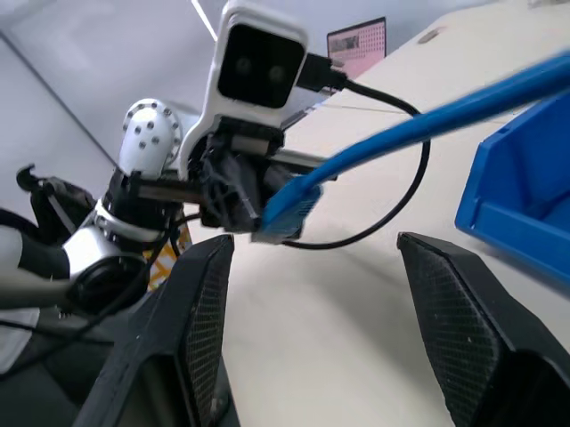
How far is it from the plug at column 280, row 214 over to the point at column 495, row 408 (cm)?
About 7.1 cm

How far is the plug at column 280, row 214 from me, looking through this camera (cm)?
About 11.1 cm

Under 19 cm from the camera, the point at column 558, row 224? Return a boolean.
False

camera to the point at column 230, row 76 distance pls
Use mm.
About 174 mm

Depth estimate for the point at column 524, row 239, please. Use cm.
About 22.2 cm

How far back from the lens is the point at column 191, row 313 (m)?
About 0.063 m

